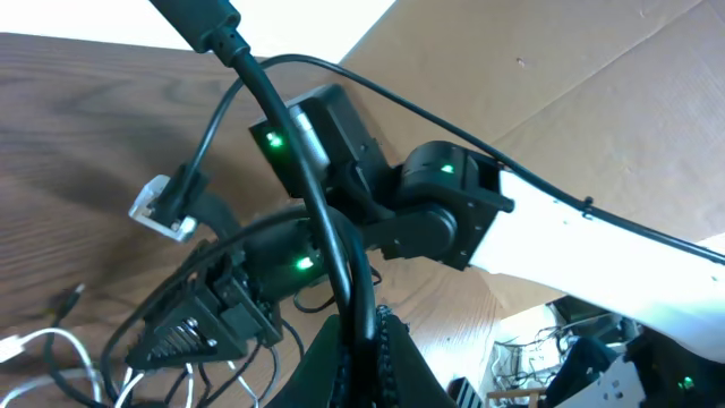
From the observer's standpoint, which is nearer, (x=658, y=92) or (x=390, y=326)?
(x=390, y=326)

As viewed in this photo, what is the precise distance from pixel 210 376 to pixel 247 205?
0.775ft

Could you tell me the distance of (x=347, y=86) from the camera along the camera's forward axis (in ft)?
3.248

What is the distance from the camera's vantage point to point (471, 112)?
0.879 m

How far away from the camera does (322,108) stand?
22.4 centimetres

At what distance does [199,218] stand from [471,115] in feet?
2.515

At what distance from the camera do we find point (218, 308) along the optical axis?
236 millimetres

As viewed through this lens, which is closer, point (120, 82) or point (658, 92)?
point (120, 82)

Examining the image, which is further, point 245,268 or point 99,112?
point 99,112

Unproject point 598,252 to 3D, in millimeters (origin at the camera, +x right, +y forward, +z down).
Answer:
(143, 223, 29)

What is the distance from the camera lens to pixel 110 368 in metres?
0.326

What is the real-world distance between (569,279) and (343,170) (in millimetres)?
161

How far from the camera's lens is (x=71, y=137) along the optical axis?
0.405 m

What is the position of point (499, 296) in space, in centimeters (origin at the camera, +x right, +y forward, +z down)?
(35.6, 97.8, 24.3)

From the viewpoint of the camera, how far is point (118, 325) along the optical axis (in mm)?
347

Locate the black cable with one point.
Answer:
(283,125)

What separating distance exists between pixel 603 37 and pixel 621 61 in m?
0.059

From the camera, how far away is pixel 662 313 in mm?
232

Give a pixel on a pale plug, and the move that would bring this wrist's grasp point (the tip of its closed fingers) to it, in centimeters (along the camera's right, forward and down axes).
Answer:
[159,210], offset (-12.9, 13.5, -3.0)
